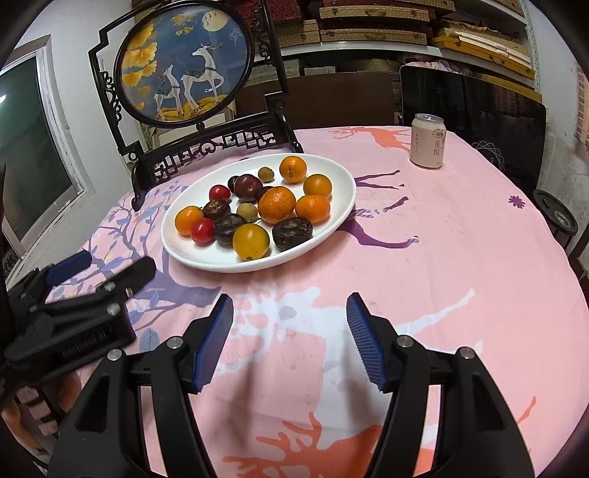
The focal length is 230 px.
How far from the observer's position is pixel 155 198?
0.42 m

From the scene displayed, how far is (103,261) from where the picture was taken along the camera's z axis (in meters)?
0.29

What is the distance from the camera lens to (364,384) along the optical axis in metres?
0.13

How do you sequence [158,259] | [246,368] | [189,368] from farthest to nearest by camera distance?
[158,259], [246,368], [189,368]

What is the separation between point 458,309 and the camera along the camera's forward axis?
5.89 inches

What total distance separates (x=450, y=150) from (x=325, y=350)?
47.7 centimetres

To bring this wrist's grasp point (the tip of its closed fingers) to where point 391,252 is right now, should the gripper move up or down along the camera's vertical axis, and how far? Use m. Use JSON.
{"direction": "up", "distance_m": 0.024}

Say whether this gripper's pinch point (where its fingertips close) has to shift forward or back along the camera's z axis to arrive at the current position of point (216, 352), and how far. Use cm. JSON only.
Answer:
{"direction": "back", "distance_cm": 4.1}

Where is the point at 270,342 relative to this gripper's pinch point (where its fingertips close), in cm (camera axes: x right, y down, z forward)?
(-1.9, 4.6, 4.0)

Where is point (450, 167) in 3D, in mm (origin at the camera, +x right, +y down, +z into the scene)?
(288, -131, 322)

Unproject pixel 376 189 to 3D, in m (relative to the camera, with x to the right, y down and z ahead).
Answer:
(0.118, -0.071, 0.298)

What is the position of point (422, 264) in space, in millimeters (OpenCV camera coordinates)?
(127, 24, 194)

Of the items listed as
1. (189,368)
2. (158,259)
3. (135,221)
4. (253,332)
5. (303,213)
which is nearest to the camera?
(189,368)

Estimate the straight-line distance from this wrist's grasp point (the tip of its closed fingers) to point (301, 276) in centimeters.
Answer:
8.5

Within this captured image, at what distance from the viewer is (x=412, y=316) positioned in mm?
160

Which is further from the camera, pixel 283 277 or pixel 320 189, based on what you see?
pixel 320 189

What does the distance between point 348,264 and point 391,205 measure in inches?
4.37

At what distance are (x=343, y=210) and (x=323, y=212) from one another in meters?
0.02

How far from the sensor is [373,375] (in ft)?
0.24

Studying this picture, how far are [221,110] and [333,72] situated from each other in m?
0.83

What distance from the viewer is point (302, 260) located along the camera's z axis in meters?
0.23

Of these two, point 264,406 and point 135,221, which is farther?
point 135,221

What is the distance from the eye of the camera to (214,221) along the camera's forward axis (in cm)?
25.8

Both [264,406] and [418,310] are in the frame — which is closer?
[264,406]

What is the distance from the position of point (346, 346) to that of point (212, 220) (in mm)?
201

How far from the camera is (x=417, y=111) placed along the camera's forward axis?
0.81 m

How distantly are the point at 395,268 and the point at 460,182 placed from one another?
22.9cm
